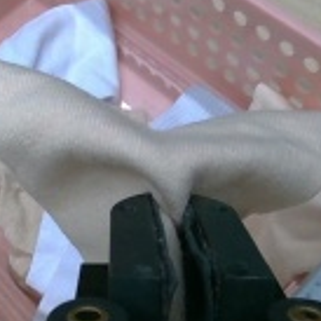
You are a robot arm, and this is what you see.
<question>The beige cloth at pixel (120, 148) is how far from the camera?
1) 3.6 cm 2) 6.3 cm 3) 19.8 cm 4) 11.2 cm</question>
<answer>4</answer>
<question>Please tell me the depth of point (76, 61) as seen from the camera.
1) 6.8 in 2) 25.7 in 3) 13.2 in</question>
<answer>3</answer>
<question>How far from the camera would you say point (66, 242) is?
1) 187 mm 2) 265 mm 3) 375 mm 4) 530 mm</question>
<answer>2</answer>
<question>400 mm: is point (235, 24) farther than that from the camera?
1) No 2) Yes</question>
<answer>1</answer>
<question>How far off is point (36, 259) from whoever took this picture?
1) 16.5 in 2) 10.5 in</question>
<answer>2</answer>
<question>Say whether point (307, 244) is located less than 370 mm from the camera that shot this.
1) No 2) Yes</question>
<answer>2</answer>
